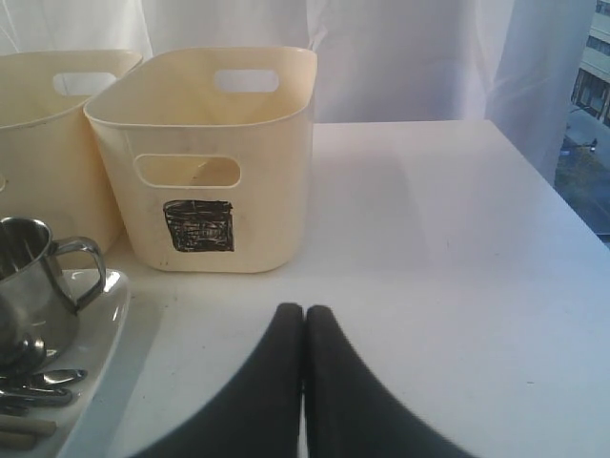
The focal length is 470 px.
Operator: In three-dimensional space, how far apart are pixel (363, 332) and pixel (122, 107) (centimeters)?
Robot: About 28.2 cm
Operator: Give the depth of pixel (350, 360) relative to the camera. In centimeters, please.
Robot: About 8.9 cm
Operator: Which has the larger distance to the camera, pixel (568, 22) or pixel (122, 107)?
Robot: Pixel (568, 22)
